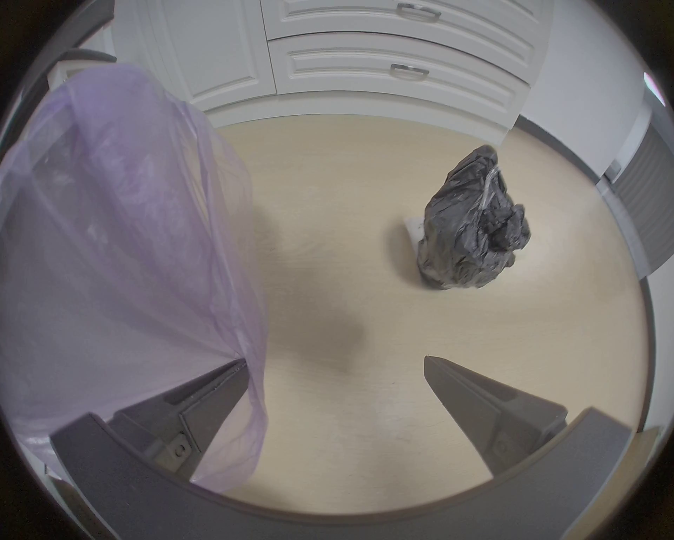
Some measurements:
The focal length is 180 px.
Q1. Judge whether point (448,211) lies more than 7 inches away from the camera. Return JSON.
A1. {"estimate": false}

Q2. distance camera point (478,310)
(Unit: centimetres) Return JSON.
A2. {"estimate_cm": 20.9}

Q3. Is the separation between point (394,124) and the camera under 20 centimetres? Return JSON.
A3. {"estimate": false}

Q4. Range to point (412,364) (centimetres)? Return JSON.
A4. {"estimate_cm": 18.5}

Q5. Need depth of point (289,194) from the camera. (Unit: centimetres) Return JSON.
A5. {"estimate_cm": 30.9}

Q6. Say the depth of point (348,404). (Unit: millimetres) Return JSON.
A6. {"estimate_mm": 169}

